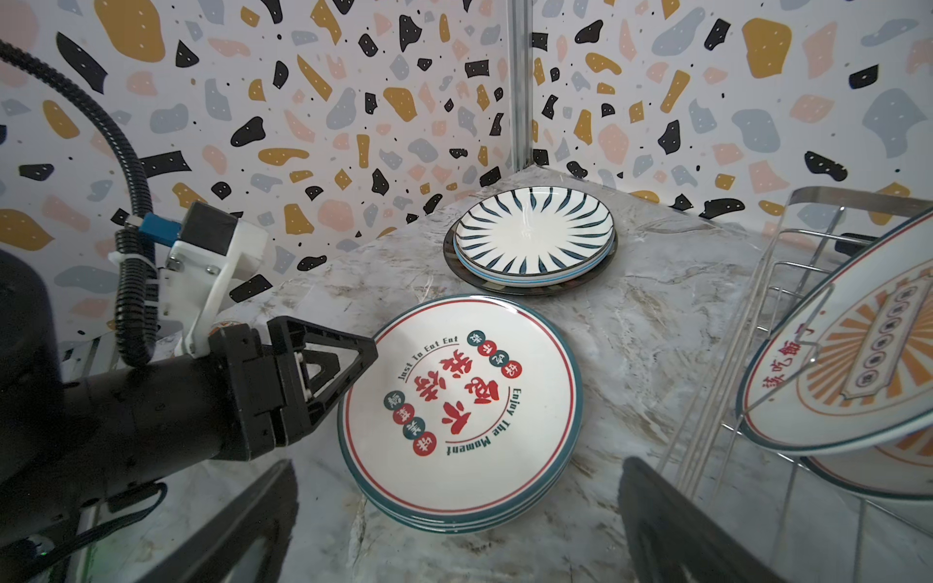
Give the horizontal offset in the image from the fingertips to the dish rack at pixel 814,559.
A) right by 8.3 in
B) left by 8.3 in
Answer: A)
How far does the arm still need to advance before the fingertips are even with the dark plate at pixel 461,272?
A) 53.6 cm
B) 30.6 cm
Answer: B)
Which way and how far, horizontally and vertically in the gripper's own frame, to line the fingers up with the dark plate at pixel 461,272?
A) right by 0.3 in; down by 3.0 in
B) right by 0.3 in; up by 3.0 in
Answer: A)
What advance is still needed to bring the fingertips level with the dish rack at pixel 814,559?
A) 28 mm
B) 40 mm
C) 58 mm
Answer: B)
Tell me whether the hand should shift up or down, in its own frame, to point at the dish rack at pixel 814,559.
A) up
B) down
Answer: B)
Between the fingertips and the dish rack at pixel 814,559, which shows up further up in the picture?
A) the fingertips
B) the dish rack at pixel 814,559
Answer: A)
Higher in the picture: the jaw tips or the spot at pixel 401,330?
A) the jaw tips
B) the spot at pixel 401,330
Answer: B)
